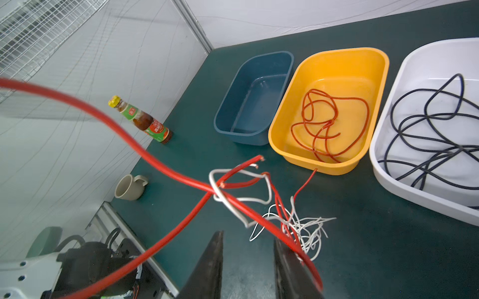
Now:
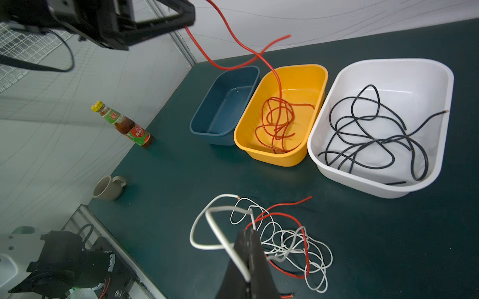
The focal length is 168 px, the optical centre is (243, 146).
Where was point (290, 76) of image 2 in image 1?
[334, 63]
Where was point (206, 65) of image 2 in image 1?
[226, 52]
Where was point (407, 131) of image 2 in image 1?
out of view
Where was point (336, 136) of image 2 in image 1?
[398, 139]
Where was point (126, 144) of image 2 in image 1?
[144, 139]
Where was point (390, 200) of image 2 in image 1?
out of view
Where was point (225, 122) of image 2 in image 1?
[253, 118]
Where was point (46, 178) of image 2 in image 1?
[69, 176]
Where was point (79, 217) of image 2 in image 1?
[103, 214]
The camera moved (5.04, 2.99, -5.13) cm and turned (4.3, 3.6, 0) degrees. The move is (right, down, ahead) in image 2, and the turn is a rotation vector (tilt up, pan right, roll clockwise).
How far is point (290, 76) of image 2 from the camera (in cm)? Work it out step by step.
Same point in image 1: (334, 63)
Lens distortion: small, but non-square pixels can throw off triangulation
Depth: about 45.8 cm
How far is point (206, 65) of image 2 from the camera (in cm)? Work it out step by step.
Same point in image 1: (226, 52)
Lens distortion: small, but non-square pixels can throw off triangulation
Depth: about 80.5 cm
